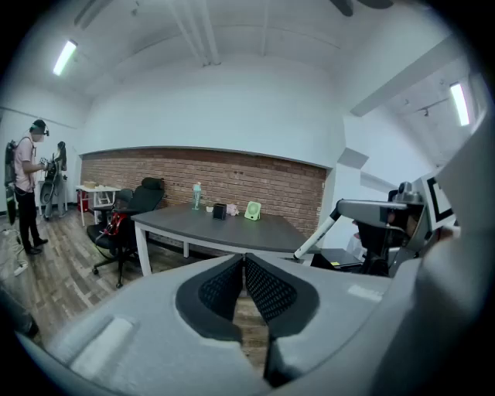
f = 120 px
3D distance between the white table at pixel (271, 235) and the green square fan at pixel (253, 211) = 379 mm
